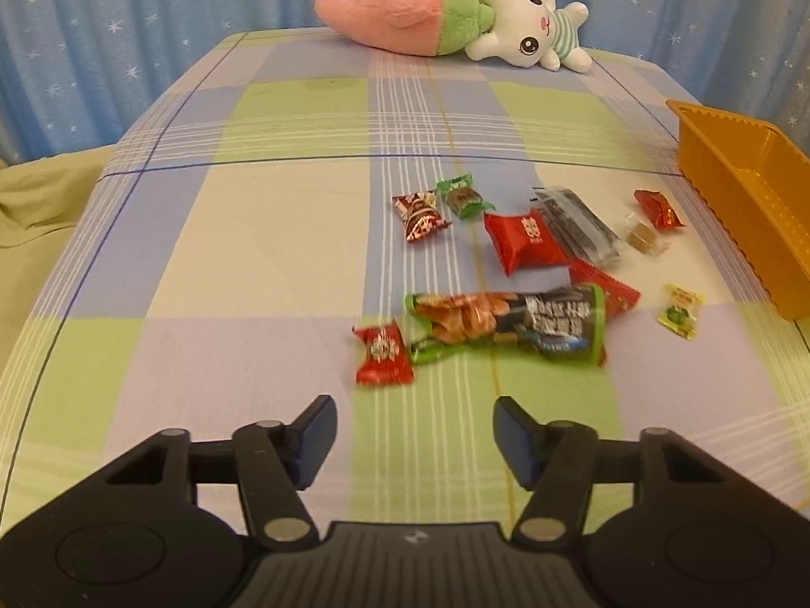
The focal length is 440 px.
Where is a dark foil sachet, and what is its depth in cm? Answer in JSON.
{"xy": [579, 224], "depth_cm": 30.1}
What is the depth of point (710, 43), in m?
0.703
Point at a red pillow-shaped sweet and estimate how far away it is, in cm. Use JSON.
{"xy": [524, 241], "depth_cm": 27.8}
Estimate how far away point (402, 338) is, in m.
0.258
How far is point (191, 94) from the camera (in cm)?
45.8
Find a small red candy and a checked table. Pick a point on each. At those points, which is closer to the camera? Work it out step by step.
Small red candy: pixel (383, 354), depth: about 23.5 cm
Checked table: pixel (251, 256), depth: about 29.4 cm
Depths: 23.5 < 29.4
Closer: small red candy
